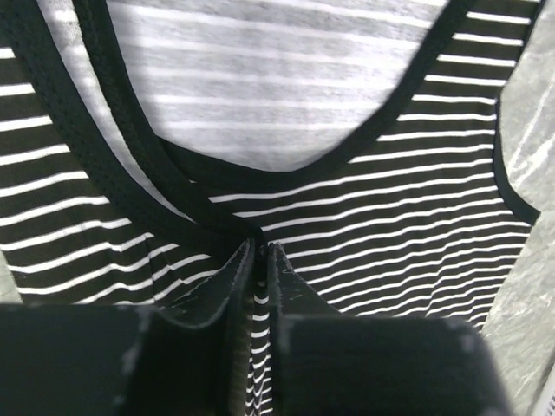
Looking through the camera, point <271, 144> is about 14.8 centimetres away.
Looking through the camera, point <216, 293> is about 8.9 centimetres away.
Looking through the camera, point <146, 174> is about 13.2 centimetres away.
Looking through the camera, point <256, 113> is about 14.1 centimetres away.
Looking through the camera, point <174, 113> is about 12.5 centimetres away.
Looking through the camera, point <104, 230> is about 13.4 centimetres away.
